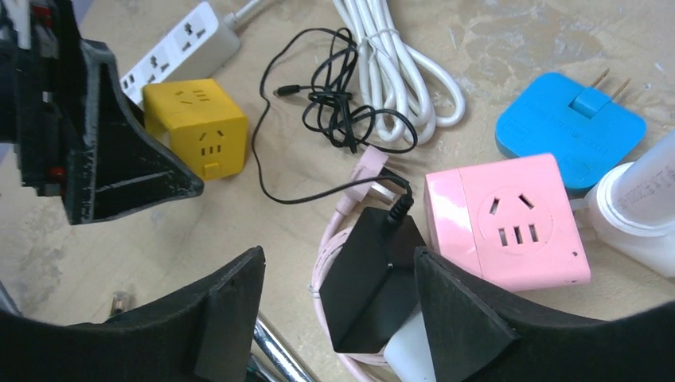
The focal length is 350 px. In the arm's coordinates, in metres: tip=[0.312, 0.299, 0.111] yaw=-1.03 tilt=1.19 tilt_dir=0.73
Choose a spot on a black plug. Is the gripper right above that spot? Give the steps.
Black plug: at (366, 290)
Spot straight below the gripper: (364, 265)
Error right in the image ~ 0.001 m
Error up in the image ~ -0.012 m
Image right, in the arm's axes = (cos(yaw), sin(yaw)) = (cos(-1.03), sin(-1.03)) = (0.515, -0.857)
Image up, in the arm's axes = (-sin(yaw), cos(yaw)) = (0.857, 0.515)
Move = error right * image right + error up * image up = 0.001 * (0.515, -0.857) + (-0.012) * (0.857, 0.515) = (-0.010, -0.007) m
Target = tip + move = (0.312, 0.299) + (-0.010, -0.007) = (0.302, 0.292) m
Length of the move = sqrt((-0.010)**2 + (-0.007)**2) = 0.012 m
Lined up (within 0.02 m)? 0.012 < 0.02, so yes
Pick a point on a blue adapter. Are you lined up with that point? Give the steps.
Blue adapter: at (563, 119)
Spot straight below the gripper: (364, 265)
Error right in the image ~ 0.108 m
Error up in the image ~ 0.080 m
Image right, in the arm's axes = (cos(yaw), sin(yaw)) = (cos(-1.03), sin(-1.03)) = (0.515, -0.857)
Image up, in the arm's axes = (-sin(yaw), cos(yaw)) = (0.857, 0.515)
Move = error right * image right + error up * image up = 0.108 * (0.515, -0.857) + 0.080 * (0.857, 0.515) = (0.124, -0.051) m
Target = tip + move = (0.312, 0.299) + (0.124, -0.051) = (0.436, 0.248) m
Length of the move = sqrt(0.124**2 + (-0.051)**2) = 0.134 m
Lined up (within 0.02 m)? 0.134 >= 0.02, so no
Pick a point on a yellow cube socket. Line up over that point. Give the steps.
Yellow cube socket: at (193, 113)
Spot straight below the gripper: (364, 265)
Error right in the image ~ -0.124 m
Error up in the image ~ 0.113 m
Image right, in the arm's axes = (cos(yaw), sin(yaw)) = (cos(-1.03), sin(-1.03)) = (0.515, -0.857)
Image up, in the arm's axes = (-sin(yaw), cos(yaw)) = (0.857, 0.515)
Move = error right * image right + error up * image up = -0.124 * (0.515, -0.857) + 0.113 * (0.857, 0.515) = (0.033, 0.164) m
Target = tip + move = (0.312, 0.299) + (0.033, 0.164) = (0.345, 0.463) m
Length of the move = sqrt(0.033**2 + 0.164**2) = 0.167 m
Lined up before the move (within 0.02 m)? 0.167 >= 0.02, so no
